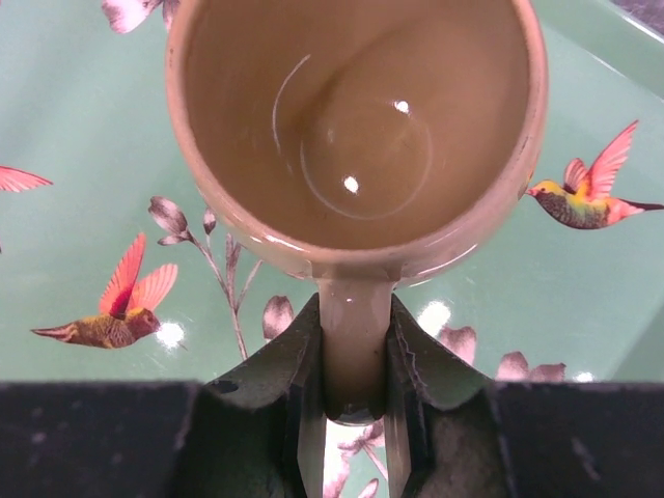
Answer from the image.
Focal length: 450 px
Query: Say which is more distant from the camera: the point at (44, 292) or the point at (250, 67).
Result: The point at (44, 292)
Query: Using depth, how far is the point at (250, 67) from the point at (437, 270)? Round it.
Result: 3 inches
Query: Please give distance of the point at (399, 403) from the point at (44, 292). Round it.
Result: 8 inches
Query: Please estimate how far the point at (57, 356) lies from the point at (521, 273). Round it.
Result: 8 inches
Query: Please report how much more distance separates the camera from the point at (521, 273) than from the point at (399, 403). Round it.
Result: 5 inches
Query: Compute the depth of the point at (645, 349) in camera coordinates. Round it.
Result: 7 inches
